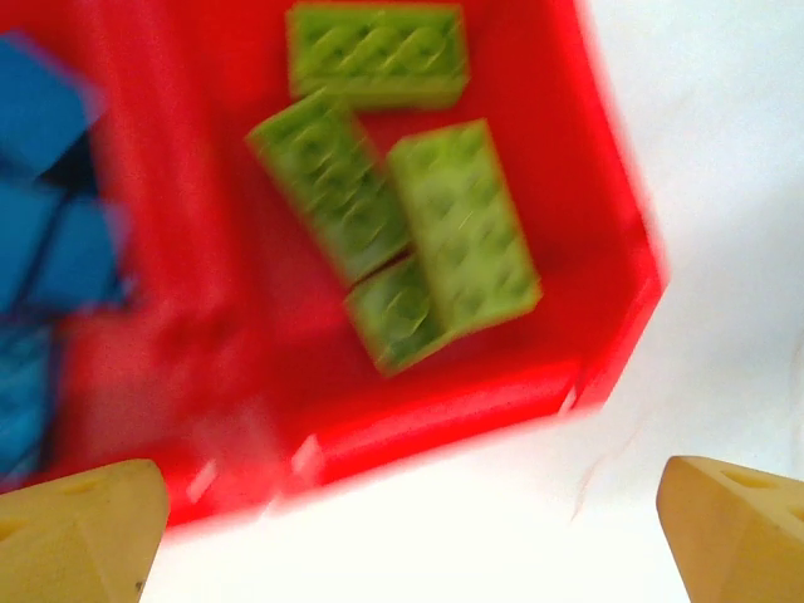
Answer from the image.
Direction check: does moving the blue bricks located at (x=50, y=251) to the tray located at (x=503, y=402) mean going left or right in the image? right
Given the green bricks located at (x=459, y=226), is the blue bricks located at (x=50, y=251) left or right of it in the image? left
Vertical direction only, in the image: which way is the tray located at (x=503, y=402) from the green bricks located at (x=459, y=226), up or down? down
